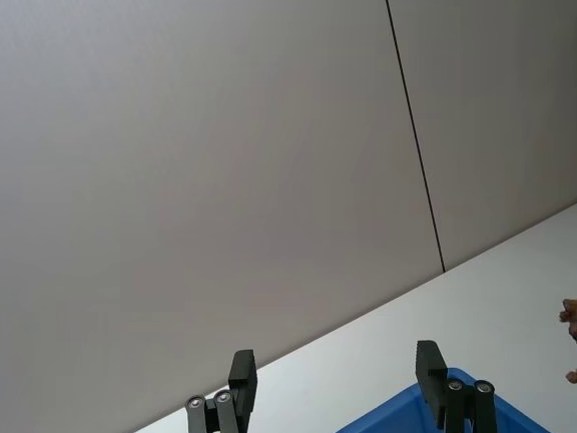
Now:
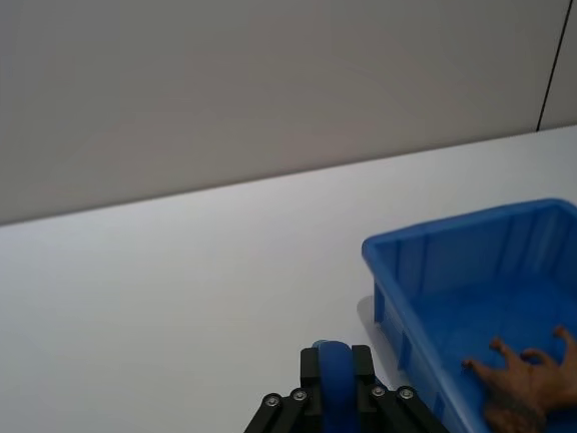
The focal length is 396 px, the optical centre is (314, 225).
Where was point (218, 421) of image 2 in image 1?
out of view
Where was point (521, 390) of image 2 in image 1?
out of view
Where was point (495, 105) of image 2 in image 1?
[400, 266]
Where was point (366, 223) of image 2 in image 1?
[311, 419]
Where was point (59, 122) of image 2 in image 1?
[11, 410]
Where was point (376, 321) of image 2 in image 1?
out of view
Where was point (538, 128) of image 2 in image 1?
[444, 269]
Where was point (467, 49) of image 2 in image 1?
[358, 235]
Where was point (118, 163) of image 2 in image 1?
[73, 427]
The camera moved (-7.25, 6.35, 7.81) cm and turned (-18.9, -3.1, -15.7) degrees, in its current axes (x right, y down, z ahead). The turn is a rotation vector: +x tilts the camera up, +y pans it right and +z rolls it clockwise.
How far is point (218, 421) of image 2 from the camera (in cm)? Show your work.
Match in image 1: out of view, so can't triangulate
Depth by eye: about 25.7 cm
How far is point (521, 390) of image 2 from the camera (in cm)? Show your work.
Match in image 1: out of view, so can't triangulate
Depth by eye: about 22.8 cm
